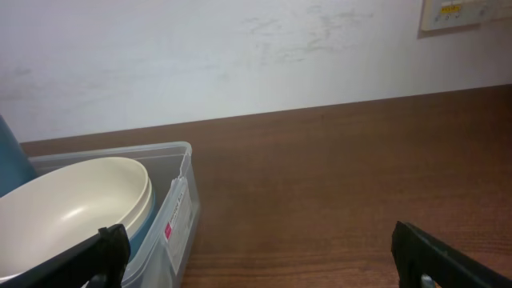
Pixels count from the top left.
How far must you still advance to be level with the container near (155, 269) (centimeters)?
around 8 centimetres

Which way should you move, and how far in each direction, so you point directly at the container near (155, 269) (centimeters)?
8 centimetres left, 11 centimetres down

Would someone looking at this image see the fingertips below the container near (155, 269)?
no

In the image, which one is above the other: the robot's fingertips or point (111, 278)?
the robot's fingertips

